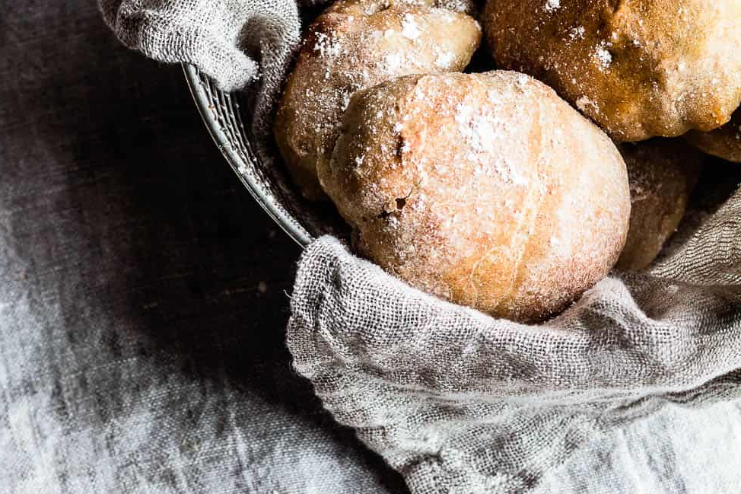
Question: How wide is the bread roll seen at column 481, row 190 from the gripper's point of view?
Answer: 8.1 cm

